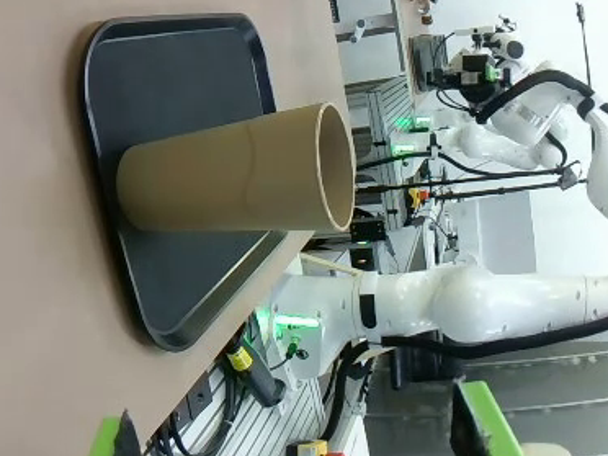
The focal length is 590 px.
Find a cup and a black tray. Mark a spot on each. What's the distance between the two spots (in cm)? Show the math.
Cup: pixel (273, 172), depth: about 36.5 cm
Black tray: pixel (165, 77), depth: about 48.9 cm
Difference in the image plane: about 12.9 cm
Depth difference = 48.9 - 36.5 = 12.4 cm
Straight-line distance = sqrt(difference in the image plane^2 + depth difference^2) = sqrt(12.9^2 + 12.4^2) = 17.9 cm
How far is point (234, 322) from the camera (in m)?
0.584
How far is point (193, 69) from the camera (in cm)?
53.9
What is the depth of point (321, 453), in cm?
98.4
